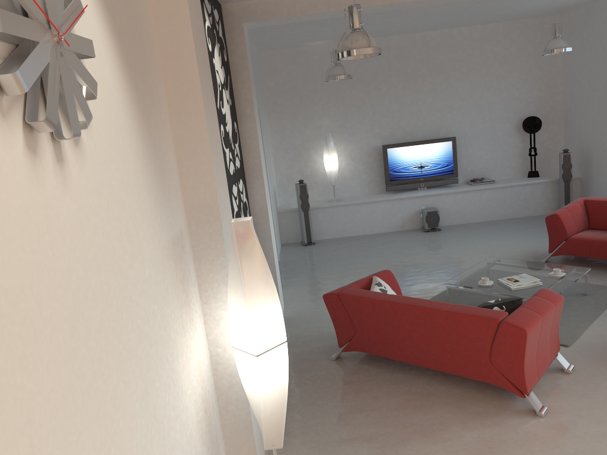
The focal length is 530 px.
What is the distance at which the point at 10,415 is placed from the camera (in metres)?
1.24

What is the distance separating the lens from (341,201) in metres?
9.78

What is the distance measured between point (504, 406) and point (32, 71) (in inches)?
149

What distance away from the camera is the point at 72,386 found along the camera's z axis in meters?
1.55

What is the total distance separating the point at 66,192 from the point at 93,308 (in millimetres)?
394

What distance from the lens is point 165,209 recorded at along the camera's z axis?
2.67 metres

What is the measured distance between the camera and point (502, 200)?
31.4ft

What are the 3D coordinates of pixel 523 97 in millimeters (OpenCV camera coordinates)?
(4094, -2419, 9772)

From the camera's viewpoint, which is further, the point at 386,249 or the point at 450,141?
the point at 450,141

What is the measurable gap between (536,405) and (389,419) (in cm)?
106

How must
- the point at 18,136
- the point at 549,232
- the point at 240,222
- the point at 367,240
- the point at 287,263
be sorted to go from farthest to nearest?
1. the point at 367,240
2. the point at 287,263
3. the point at 549,232
4. the point at 240,222
5. the point at 18,136

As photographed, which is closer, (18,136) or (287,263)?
(18,136)

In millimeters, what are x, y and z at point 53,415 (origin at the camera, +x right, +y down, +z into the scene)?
(-679, 508, 1425)

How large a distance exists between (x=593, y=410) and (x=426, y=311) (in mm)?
1331

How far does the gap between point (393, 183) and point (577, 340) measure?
18.0 feet

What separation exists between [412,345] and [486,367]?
616 mm

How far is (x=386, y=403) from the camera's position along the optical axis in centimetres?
415

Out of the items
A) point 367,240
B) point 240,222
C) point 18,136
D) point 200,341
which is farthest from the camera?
point 367,240

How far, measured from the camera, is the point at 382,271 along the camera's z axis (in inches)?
205

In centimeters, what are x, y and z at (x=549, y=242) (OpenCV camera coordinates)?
(322, 20, 686)

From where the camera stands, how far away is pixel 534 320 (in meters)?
3.72

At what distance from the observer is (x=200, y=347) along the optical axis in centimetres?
305

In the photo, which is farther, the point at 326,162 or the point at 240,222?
the point at 326,162
